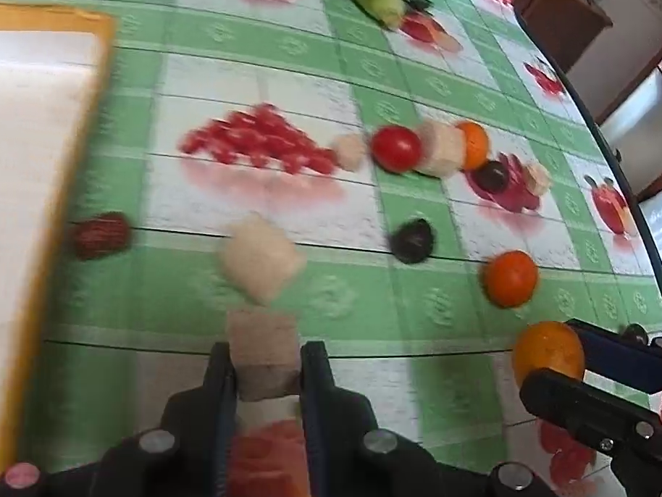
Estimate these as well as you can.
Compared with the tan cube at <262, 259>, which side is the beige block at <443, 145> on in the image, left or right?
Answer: Right.
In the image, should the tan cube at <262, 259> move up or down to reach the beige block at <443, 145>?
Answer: Up.
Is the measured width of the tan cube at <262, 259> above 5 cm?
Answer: No.
